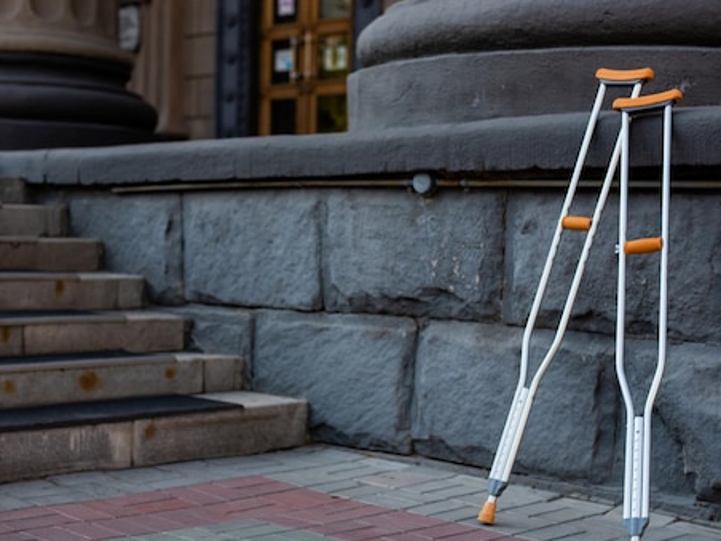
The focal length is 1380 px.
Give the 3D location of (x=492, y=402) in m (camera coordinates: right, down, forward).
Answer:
(0.49, 0.50, 5.20)

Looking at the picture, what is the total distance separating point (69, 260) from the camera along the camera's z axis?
6824 mm

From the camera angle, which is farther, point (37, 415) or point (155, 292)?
point (155, 292)

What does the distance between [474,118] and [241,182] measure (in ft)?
3.94

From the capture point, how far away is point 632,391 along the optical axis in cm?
483

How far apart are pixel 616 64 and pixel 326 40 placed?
650 cm

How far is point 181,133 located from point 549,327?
8216mm

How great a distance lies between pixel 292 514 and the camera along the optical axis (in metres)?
4.56

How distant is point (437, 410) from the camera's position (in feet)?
17.7

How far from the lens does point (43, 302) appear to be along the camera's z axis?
6371mm

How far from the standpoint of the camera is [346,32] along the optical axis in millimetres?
11310

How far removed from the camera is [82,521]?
4.39m

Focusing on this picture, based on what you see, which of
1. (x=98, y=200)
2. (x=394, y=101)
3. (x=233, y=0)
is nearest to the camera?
(x=394, y=101)

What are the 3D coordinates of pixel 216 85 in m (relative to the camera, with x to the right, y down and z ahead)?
(-1.29, -1.65, 12.34)

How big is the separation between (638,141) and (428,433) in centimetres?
147

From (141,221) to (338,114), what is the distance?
4.93 m

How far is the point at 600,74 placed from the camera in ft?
16.0

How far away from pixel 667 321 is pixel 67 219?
11.9 feet

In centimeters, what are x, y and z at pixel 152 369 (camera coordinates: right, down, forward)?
(-88, 42, 588)

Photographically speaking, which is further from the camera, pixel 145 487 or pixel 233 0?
pixel 233 0

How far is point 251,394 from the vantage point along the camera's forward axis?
6.02 meters

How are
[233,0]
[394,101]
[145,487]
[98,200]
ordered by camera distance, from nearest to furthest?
[145,487] → [394,101] → [98,200] → [233,0]

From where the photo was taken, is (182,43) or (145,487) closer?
(145,487)
